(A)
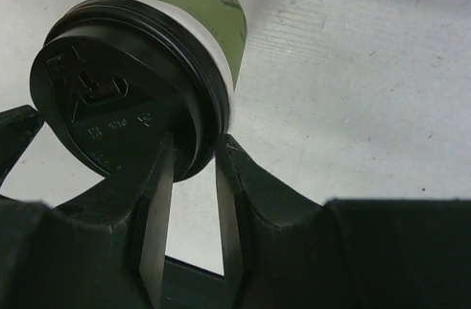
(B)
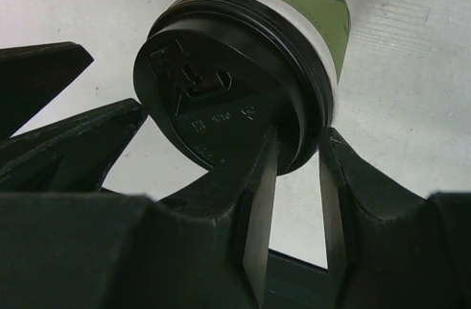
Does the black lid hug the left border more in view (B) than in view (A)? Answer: No.
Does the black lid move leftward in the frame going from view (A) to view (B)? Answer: No.
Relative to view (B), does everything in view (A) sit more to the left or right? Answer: Left.
